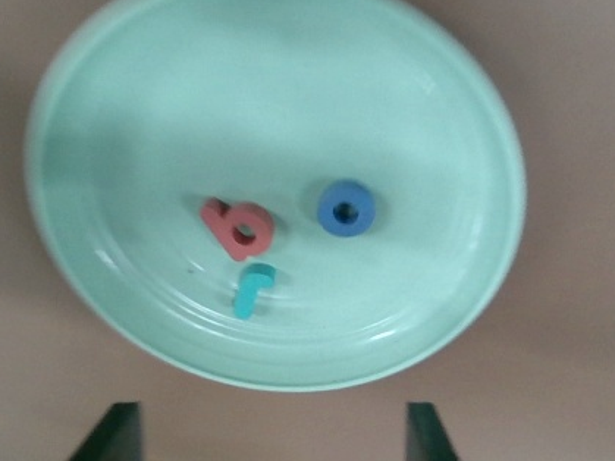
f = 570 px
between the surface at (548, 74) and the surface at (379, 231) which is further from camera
The surface at (379, 231)
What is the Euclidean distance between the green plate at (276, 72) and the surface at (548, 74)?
4.2 inches
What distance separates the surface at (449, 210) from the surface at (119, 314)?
6.3 inches
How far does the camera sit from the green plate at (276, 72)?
8.7 inches
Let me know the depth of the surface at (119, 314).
10.7 inches
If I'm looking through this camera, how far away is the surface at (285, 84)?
8.8 inches
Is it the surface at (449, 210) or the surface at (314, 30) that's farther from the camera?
The surface at (449, 210)
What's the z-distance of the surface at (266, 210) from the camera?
10.1 inches
